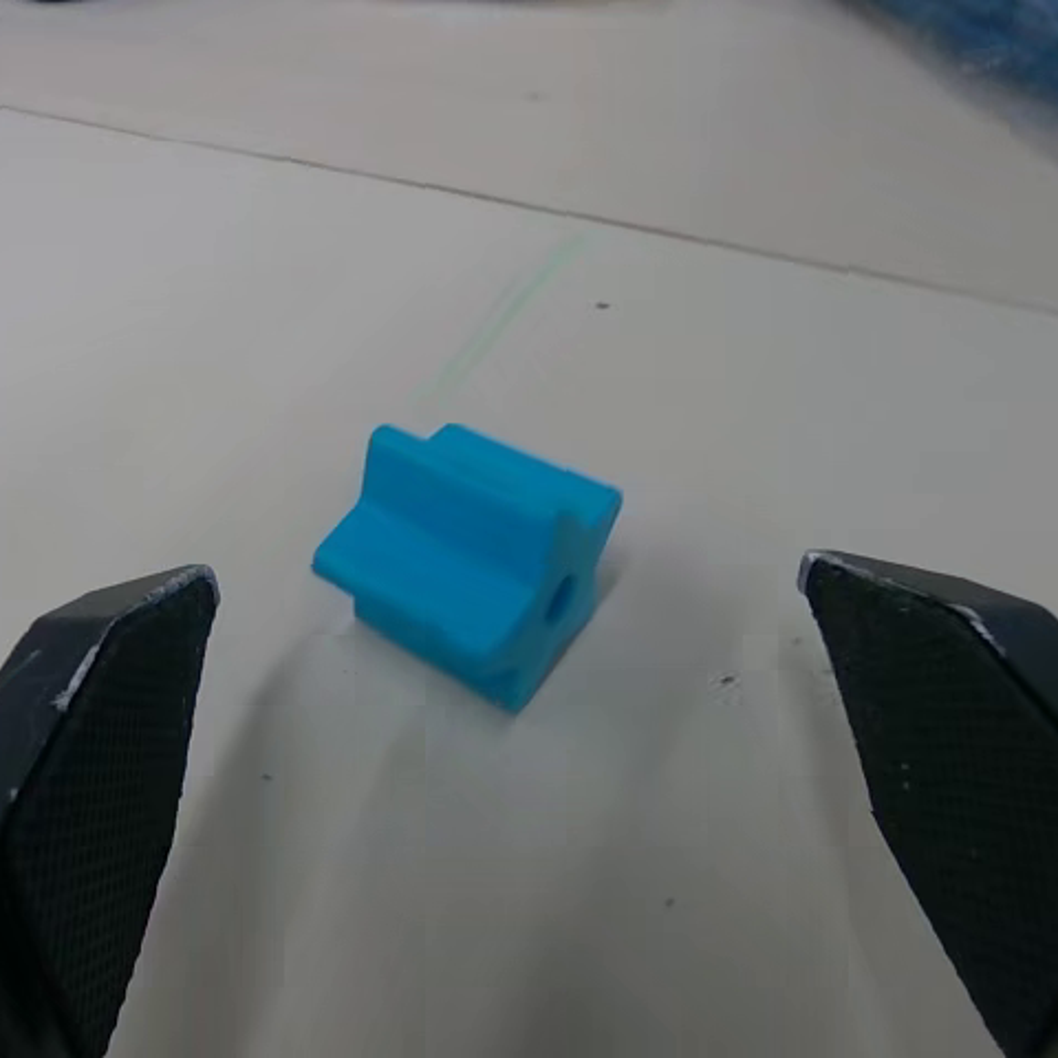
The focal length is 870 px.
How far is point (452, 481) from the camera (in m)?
0.109
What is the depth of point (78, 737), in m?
0.065
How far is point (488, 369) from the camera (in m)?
0.175
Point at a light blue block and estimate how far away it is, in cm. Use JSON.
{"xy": [470, 563], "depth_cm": 11.0}
